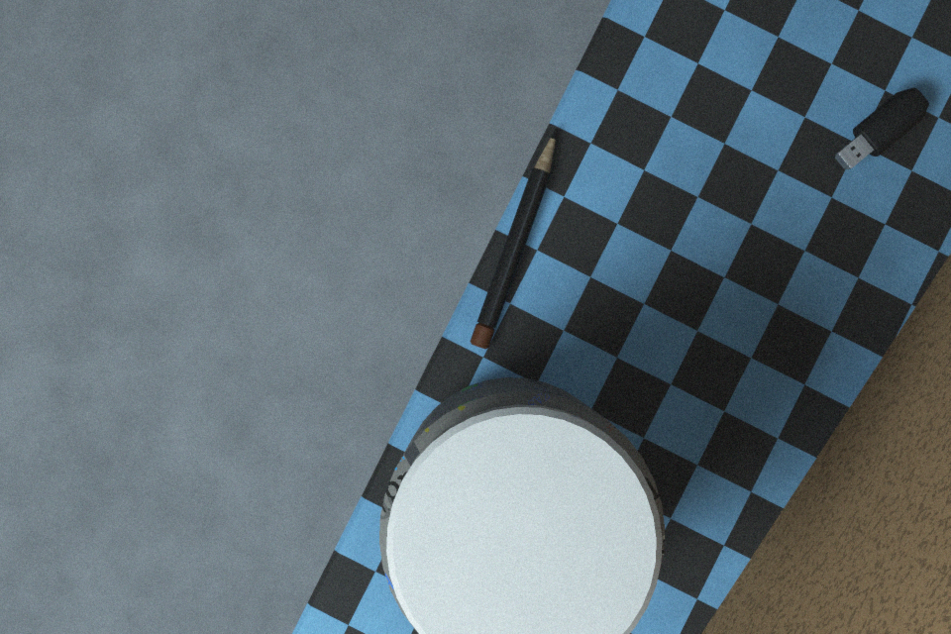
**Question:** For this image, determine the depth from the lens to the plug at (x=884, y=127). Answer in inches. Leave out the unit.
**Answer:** 19.2

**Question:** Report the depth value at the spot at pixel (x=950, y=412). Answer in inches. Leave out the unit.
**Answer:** 15.8

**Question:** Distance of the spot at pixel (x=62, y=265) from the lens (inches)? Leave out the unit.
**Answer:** 48.0

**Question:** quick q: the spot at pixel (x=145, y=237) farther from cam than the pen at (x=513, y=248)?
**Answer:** Yep.

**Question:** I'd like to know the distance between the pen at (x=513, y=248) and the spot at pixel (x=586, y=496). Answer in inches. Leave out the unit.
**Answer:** 5.9

